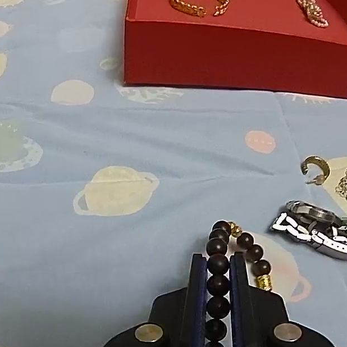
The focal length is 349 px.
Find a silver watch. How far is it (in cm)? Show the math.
Pixel: (323, 232)
Edge pixels: (314, 248), (327, 210)
Apparent size = √((327 - 314)² + (248 - 210)²) = 40 px
True size ≈ 2.0 cm
Depth = focal length · true size / apparent size = 349 · 2.0 / 40 = 17.4 cm
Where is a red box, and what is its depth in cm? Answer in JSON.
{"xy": [264, 67], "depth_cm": 22.2}
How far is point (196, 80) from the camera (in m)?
0.226
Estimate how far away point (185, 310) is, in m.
0.086
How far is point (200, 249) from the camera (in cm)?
16.2
